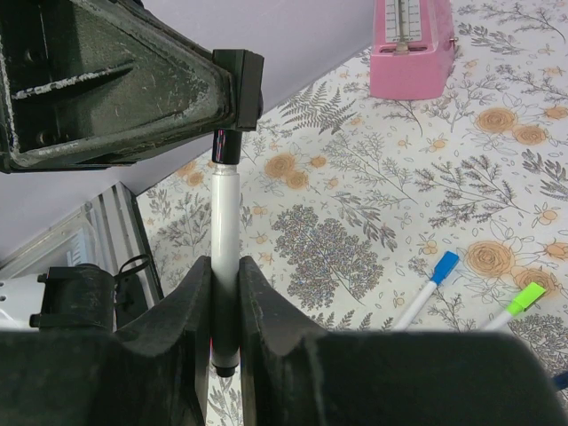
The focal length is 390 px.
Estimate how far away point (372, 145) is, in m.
0.502
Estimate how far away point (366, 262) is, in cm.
42.1
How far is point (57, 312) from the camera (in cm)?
37.2
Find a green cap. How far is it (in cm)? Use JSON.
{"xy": [528, 296], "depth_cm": 32.9}
